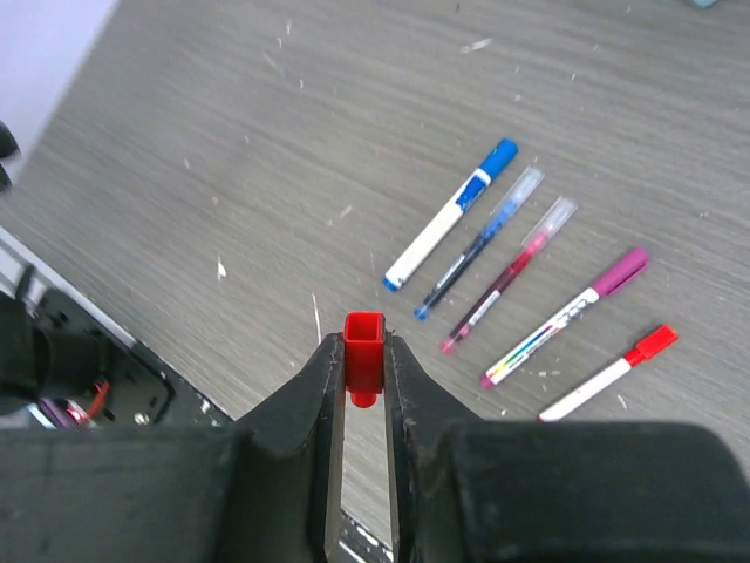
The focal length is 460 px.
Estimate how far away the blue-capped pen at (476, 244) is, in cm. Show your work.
Physical span ≈ 14.2 cm
Endpoints: (417, 317), (538, 169)
Span in the image = √((538 - 417)² + (317 - 169)²) = 191 px
Distance = focal length × physical span / span in the image = 460 × 14.2 / 191 = 34.2 cm
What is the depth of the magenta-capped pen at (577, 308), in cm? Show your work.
Physical span ≈ 14.0 cm
Endpoints: (484, 386), (646, 252)
Span in the image = √((646 - 484)² + (386 - 252)²) = 210 px
Distance = focal length × physical span / span in the image = 460 × 14.0 / 210 = 30.7 cm
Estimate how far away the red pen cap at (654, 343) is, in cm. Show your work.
Physical span ≈ 3.3 cm
Endpoints: (628, 362), (673, 330)
Span in the image = √((673 - 628)² + (362 - 330)²) = 55 px
Distance = focal length × physical span / span in the image = 460 × 3.3 / 55 = 27.6 cm
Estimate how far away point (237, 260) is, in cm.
41.5
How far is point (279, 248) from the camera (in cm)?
40.4
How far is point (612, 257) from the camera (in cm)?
31.8
